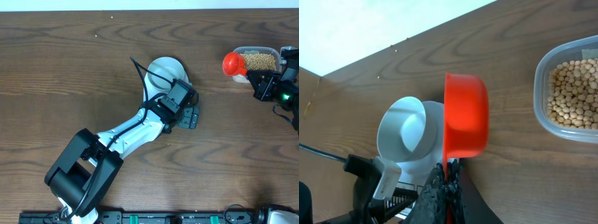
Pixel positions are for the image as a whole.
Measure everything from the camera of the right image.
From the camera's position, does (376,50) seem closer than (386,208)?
No

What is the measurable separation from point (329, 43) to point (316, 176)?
44.7cm

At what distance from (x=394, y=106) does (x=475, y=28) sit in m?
0.249

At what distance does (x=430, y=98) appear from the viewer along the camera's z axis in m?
0.452

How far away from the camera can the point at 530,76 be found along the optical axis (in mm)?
334

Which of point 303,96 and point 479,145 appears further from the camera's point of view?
point 303,96

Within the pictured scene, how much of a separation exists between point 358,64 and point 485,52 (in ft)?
1.757

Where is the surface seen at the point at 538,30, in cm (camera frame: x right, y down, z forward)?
(15.7, -14.3, 35.6)

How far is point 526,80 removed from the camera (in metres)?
0.336

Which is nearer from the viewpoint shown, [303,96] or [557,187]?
[557,187]

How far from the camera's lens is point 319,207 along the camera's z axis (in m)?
0.554

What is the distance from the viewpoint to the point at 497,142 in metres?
0.325

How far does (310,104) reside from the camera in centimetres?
90.5

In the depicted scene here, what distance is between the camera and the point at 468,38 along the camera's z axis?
452mm

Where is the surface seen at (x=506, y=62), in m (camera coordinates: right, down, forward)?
(0.105, -0.090, 0.371)

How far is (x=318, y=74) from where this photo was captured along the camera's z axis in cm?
93.9

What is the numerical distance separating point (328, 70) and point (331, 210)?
0.617 metres
